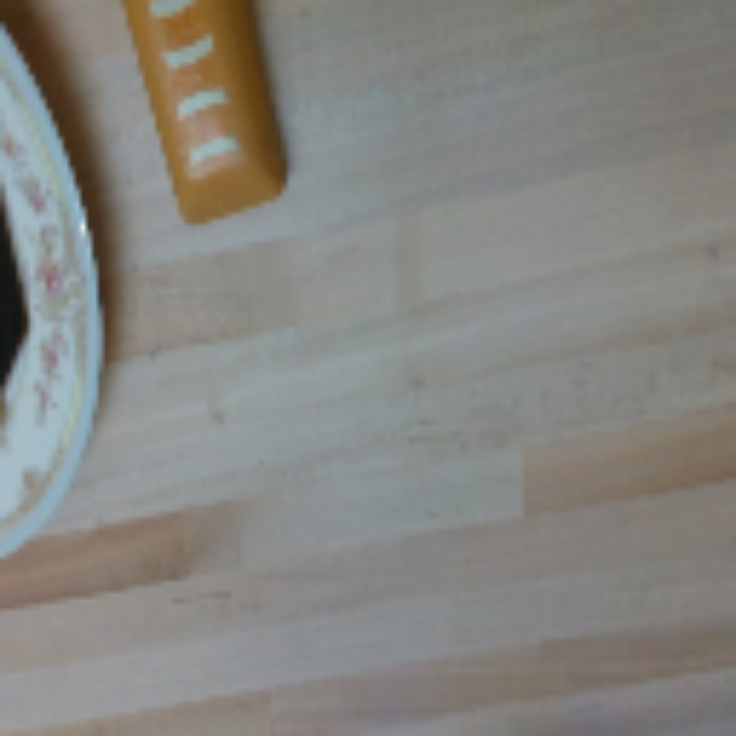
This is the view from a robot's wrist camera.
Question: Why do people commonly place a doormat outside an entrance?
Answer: People commonly place a doormat there so that visitors can wipe dirt from their shoes before entering.

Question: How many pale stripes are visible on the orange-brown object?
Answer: Four pale stripes are visible on the orange-brown object.

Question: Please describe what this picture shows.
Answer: The picture shows a light wooden surface with part of a floral-patterned white plate at the left edge and the end of an orange-brown object with pale stripes at the top.

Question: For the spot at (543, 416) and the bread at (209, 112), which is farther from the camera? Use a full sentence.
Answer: Depth comparison of the spot at (543, 416) and the bread at (209, 112): the farther is the spot at (543, 416).

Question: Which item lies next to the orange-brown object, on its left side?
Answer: A white plate with a floral pattern lies to the left of the orange-brown object.

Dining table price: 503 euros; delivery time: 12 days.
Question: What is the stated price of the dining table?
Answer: The stated price of the dining table is 503 euros.

